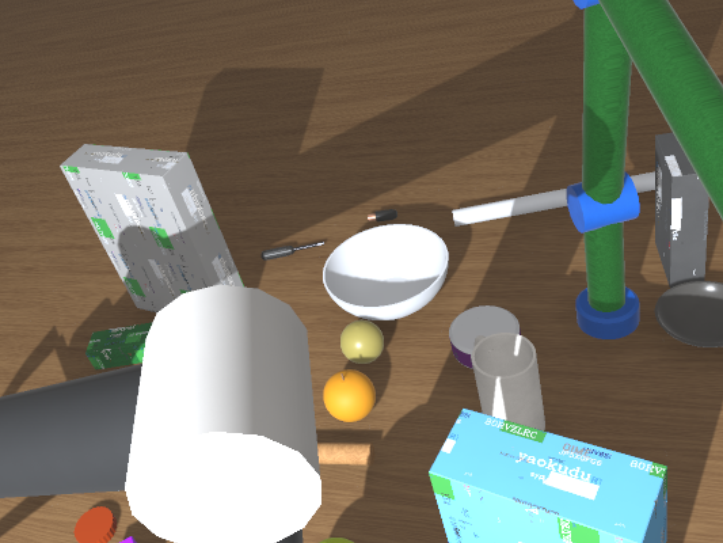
### Next: the spot at x=423, y=278 or the box at x=680, y=213, which is closer to the camera? Reply in plain English.
It looks like the box at x=680, y=213 is nearer.

### Tell me how far it is between the bowl at x=701, y=314 and the spot at x=487, y=261. Report lengths in centimeters. Reply in plain English.
27.9 centimetres or so.

### how far away is the spot at x=30, y=418 from the camera in this shot
Report lengths in centimeters. Reply in plain English.
Maybe 41.3 centimetres.

### Give me the depth of the spot at x=487, y=261. Report lengths in centimeters. Reply in plain English.
114.1 centimetres, roughly.

### The cap at x=95, y=528 — depth? Report lengths in centimeters. Reply in plain English.
About 91.4 centimetres from the camera.

### I need to know which is nearer the camera, the spot at x=695, y=417 or the spot at x=654, y=249. Reply in plain English.
The spot at x=695, y=417 is closest.

### Estimate the distance from the camera to the bowl at x=701, y=314. Report lengths in centimeters. Reply in plain English.
I'd say 98.3 centimetres.

